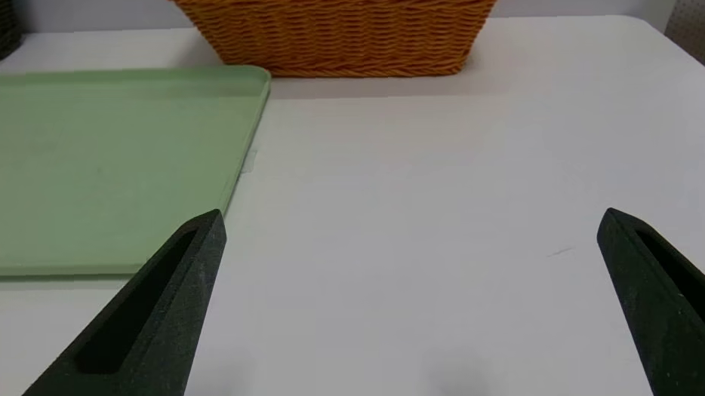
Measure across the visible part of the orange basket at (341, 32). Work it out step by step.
True span ≈ 24.5 cm
Edges: (193, 24), (484, 24)
Apparent span = 484 − 193 = 291 px
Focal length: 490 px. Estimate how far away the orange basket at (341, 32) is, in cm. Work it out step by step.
Depth = focal length × true span ÷ apparent span = 490 × 24.5 ÷ 291 = 41.3 cm
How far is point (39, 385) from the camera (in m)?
0.07
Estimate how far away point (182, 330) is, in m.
0.09
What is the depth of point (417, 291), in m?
0.25
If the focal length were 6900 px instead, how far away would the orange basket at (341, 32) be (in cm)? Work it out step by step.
Depth = focal length × true span ÷ apparent span = 6900 × 24.5 ÷ 291 = 580.9 cm
